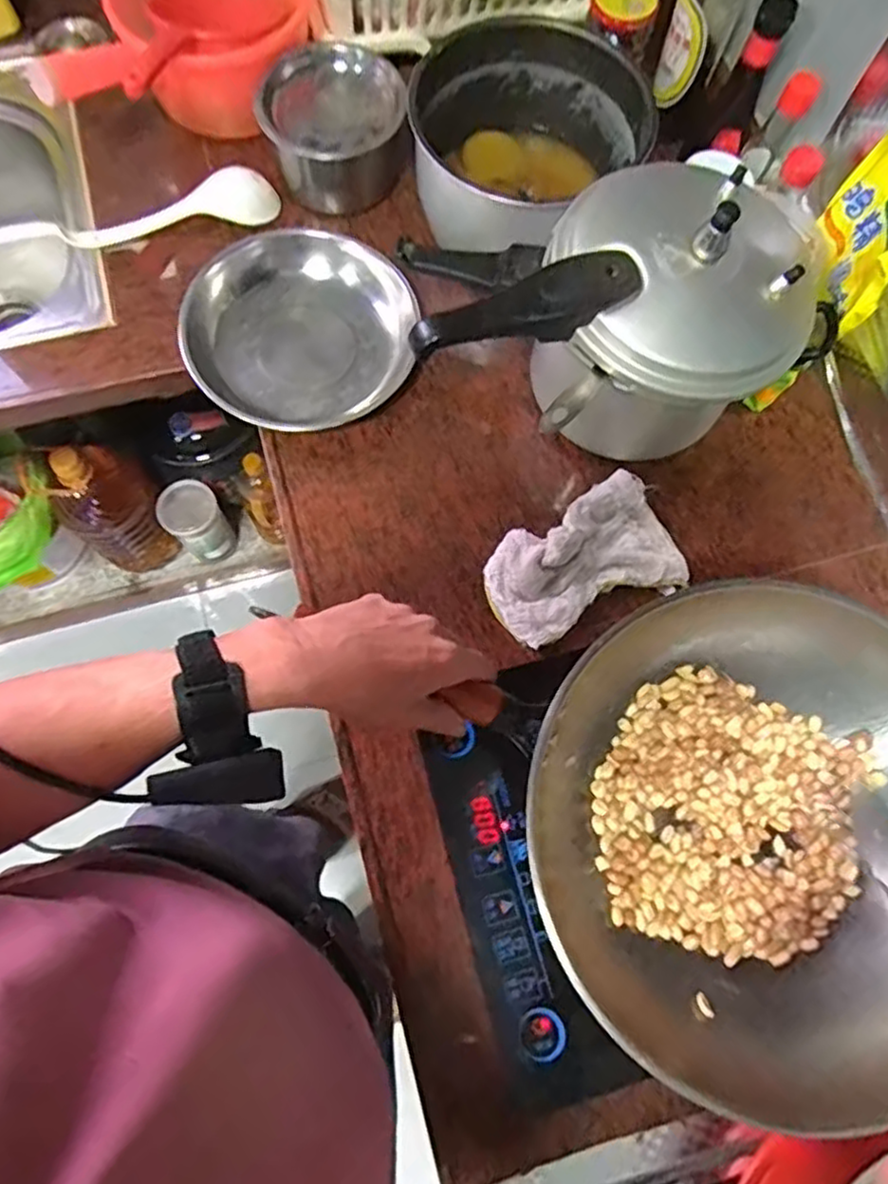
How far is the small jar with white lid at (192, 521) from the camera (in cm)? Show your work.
Edge pixels: (174, 483), (218, 562)
Real size ≈ 17.4 cm
Apparent size = √((218 - 174)² + (562 - 483)²) = 90 px
Focal length ≈ 690 px
Distance = focal length · real size / apparent size = 690 · 17.4 / 90 = 133.4 cm
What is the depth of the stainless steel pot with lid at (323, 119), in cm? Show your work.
Edge pixels: (332, 42), (332, 216)
Real size ≈ 19.2 cm
Apparent size = 216 - 42 = 174 px
Distance = focal length · real size / apparent size = 690 · 19.2 / 174 = 76.1 cm
